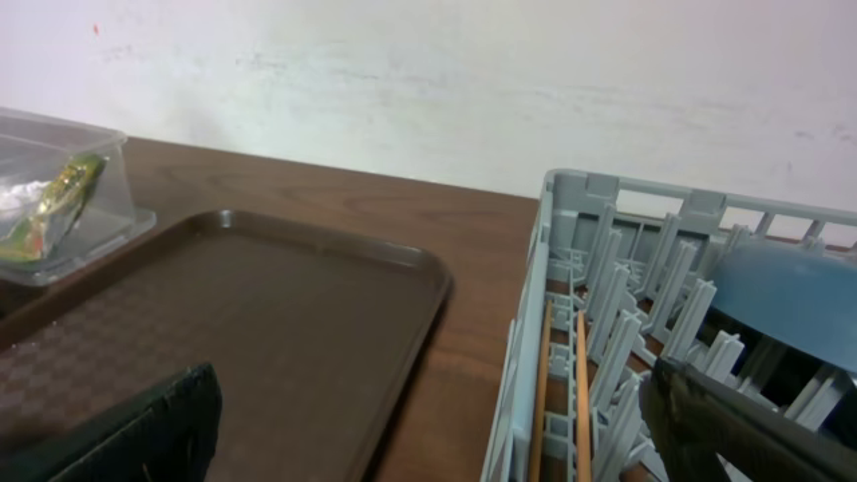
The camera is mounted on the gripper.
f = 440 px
Prompt: Quick one: lateral offset from the jaws to the brown serving tray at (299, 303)? Roughly is fine. Reply in plain English.
Response: Roughly 11cm to the left for the brown serving tray.

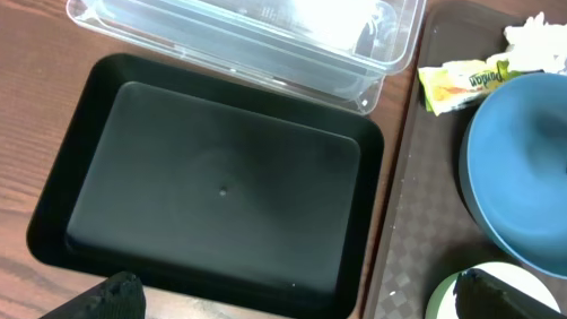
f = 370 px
Prompt: Quick one: lateral offset from the jaws to the brown serving tray at (434, 242)? Roughly is fine. Reply in plain English.
Response: Roughly 14cm to the right for the brown serving tray at (434, 242).

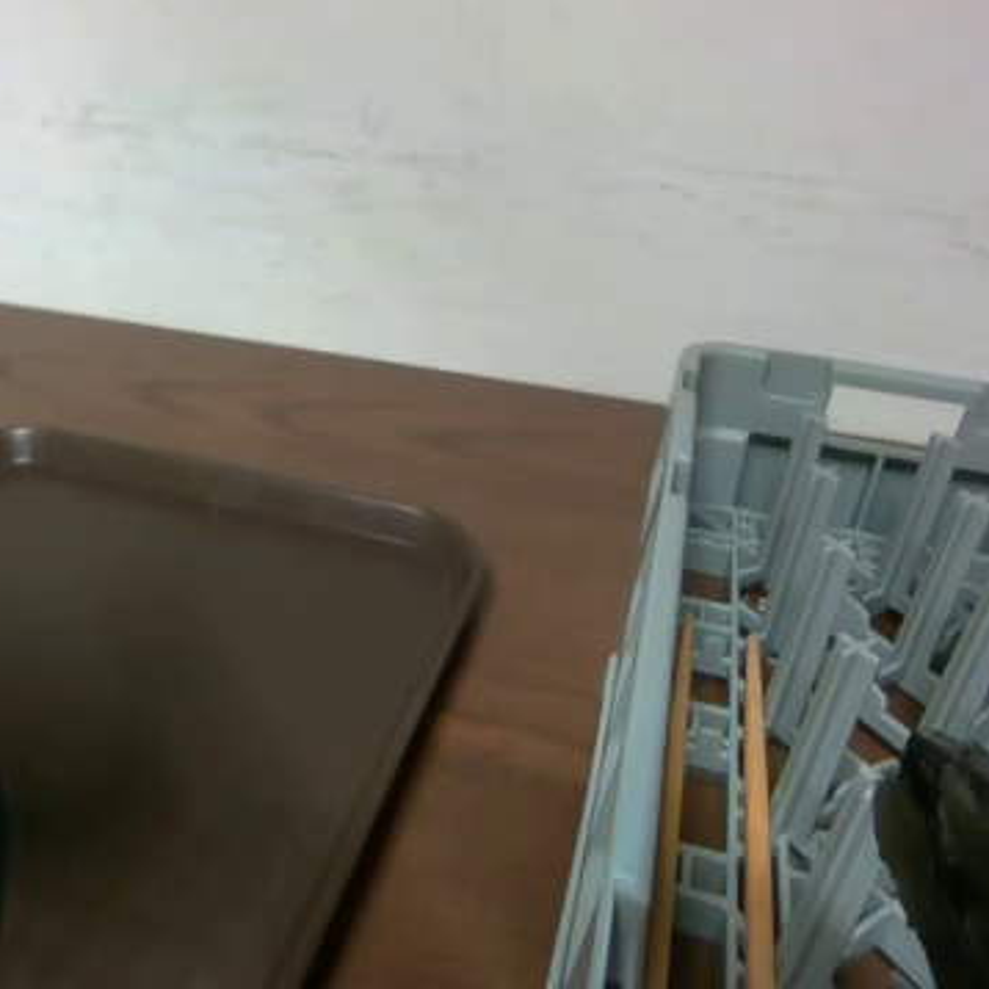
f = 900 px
Prompt: Quick one: lateral offset from the jaws to the brown serving tray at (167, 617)? Roughly is fine. Reply in plain English.
Response: Roughly 11cm to the left for the brown serving tray.

